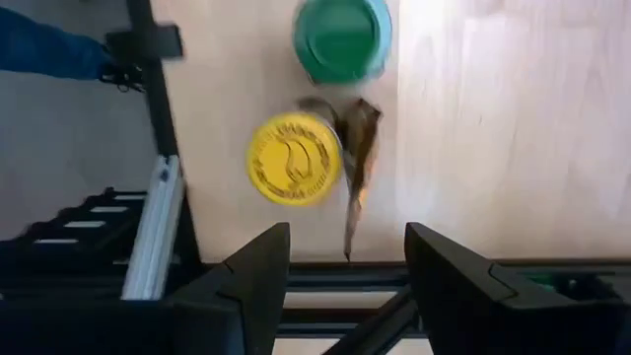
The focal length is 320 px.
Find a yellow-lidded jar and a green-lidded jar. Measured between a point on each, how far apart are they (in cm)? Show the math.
Yellow-lidded jar: pixel (294, 161), depth ≈ 16.2 cm
Green-lidded jar: pixel (342, 28), depth ≈ 14.3 cm
Offset across the image ≈ 6.3 cm
Depth offset = 16.2 - 14.3 = 1.9 cm
Total distance = √(offset across the image² + depth offset²) = √(6.3² + 1.9²) = 6.6 cm
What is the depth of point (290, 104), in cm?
26.0
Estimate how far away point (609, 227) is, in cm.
27.4
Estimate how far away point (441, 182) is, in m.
0.272
